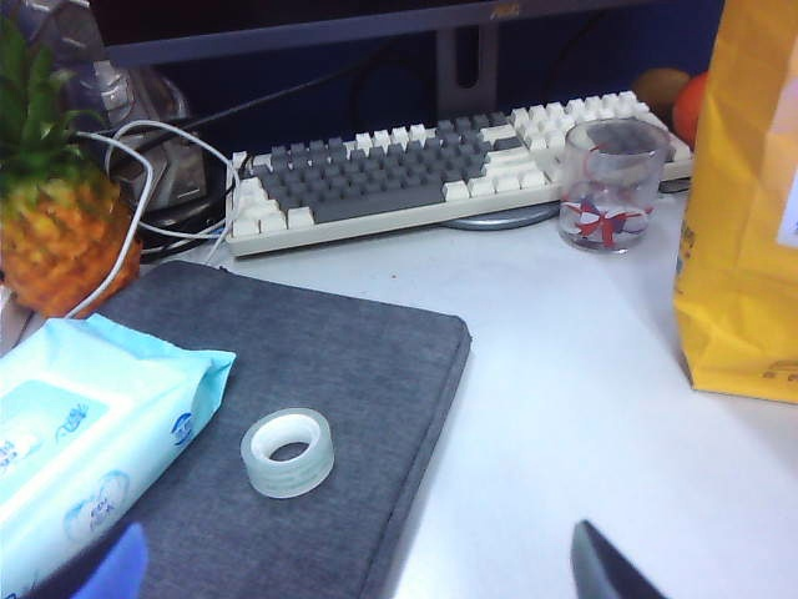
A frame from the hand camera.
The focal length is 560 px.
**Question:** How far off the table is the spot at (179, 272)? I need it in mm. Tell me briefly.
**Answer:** Its height is 28 millimetres.

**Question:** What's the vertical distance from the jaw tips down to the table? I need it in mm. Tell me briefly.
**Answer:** The drop is 188 millimetres.

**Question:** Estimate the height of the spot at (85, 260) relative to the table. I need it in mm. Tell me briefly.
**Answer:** It's 61 millimetres up.

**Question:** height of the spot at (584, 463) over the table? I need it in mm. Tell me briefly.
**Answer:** Its height is 0 millimetres.

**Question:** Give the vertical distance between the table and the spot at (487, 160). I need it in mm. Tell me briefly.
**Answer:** Its height is 41 millimetres.

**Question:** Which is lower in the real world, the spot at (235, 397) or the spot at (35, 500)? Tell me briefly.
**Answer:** It's the spot at (235, 397).

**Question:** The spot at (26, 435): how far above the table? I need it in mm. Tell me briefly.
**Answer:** It's 69 millimetres up.

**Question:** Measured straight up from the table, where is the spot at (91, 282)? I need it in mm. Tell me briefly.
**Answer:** Its height is 41 millimetres.

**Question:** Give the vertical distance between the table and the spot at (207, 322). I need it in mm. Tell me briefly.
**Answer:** Its height is 25 millimetres.

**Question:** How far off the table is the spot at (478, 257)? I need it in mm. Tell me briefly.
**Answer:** It's 0 millimetres up.

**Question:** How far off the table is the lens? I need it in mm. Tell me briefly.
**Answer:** It's 275 millimetres up.

